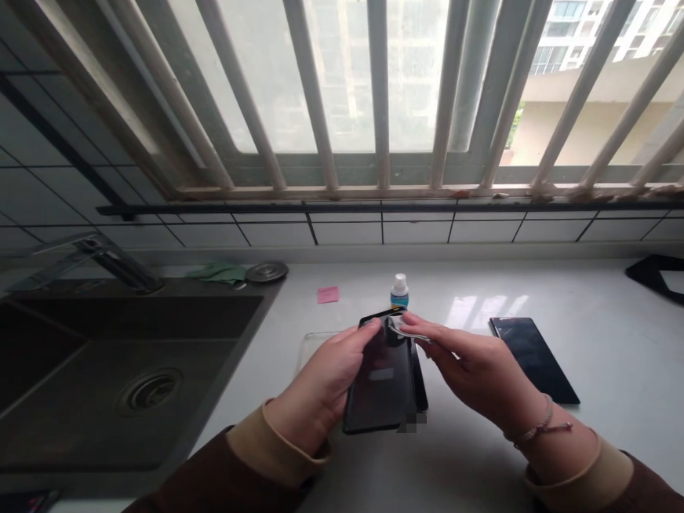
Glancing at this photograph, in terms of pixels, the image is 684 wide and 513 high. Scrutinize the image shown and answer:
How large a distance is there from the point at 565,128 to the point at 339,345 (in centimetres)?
55.4

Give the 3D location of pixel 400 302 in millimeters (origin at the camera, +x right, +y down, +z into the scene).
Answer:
(107, 111, 442)

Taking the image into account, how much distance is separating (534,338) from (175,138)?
78.6cm

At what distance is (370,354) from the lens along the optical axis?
0.299 metres

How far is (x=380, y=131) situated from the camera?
0.404 m

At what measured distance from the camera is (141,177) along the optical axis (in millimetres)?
519

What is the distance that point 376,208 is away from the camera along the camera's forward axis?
19.93 inches

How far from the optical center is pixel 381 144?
419 mm

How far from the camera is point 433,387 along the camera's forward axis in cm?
31.9

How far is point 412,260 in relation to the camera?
0.605 meters

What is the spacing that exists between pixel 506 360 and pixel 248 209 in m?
0.533

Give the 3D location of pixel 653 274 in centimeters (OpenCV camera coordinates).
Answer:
(63.0, 4.9, 39.7)

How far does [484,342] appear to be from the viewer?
228mm

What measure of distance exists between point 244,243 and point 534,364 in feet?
2.050

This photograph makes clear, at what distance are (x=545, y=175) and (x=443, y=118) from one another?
24.0 centimetres

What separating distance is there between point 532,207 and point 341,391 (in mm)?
527

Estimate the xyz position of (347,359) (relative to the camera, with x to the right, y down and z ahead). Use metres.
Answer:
(0.008, 0.142, 0.265)

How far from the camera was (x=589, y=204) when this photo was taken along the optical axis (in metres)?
0.419
